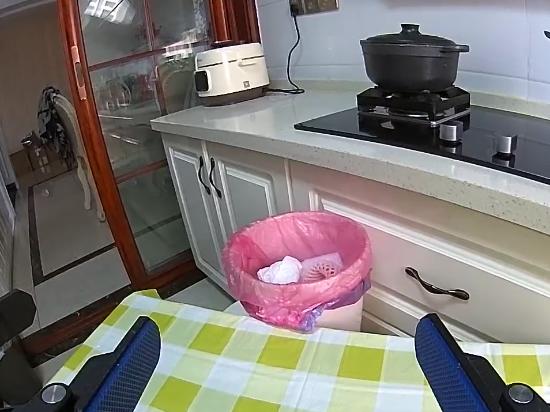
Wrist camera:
If you flipped this picture across its vertical axis, on which side of the cooktop near (x=534, y=159) would the white tissue near (x=284, y=272) be: right or left? Answer: Right
In the camera image, the white tissue near (x=284, y=272) is present on which side of the cooktop near (x=534, y=159): right or left? Answer: Left
